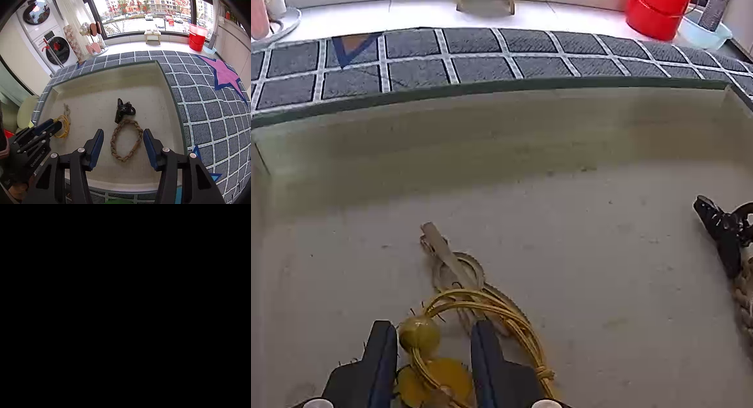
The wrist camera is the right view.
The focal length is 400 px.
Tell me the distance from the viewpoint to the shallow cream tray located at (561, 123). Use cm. 20.2 cm from the camera.
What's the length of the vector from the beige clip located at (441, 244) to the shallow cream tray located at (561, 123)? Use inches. Straight line: 3.6 in.
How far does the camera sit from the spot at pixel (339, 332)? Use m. Looks like 0.130 m.
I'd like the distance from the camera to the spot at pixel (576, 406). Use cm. Roughly 12.4 cm.
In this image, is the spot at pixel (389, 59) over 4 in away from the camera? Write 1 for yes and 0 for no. 1
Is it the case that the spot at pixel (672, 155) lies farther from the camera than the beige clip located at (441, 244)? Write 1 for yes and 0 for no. 1
